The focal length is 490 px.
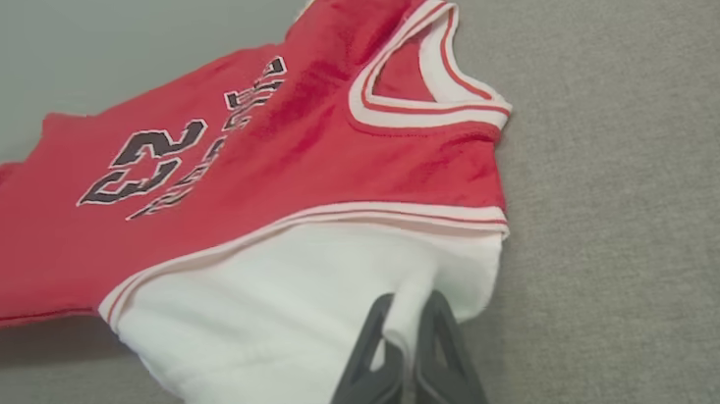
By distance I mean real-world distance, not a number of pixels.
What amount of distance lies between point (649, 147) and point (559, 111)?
0.049 m

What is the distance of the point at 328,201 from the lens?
0.226 meters

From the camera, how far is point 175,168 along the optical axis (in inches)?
12.42

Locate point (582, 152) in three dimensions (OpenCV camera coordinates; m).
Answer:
(0.100, -0.023, 0.215)

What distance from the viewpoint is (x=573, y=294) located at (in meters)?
0.171

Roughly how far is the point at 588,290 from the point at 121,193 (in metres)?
0.278

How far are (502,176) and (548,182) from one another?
0.072 ft

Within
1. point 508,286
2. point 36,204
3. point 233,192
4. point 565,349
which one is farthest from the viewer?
point 36,204

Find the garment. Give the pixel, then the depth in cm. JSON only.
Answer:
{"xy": [283, 163], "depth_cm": 27.2}

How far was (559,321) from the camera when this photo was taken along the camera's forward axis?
16.7 cm

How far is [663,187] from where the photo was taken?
187 mm

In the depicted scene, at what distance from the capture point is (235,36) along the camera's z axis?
2.682ft

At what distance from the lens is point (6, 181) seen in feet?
1.302

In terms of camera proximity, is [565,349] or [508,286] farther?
[508,286]

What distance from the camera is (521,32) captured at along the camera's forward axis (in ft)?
1.016

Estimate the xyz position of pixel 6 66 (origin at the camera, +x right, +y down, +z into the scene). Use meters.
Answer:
(-0.612, -0.233, 0.907)

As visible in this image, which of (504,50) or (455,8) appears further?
(455,8)

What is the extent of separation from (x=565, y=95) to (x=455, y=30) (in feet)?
0.369
